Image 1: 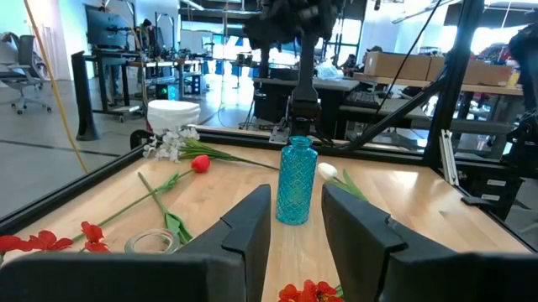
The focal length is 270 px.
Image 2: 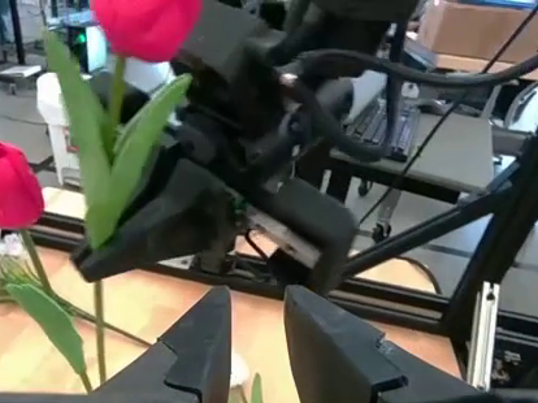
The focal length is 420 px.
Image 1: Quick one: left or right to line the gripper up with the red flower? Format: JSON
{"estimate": "left"}
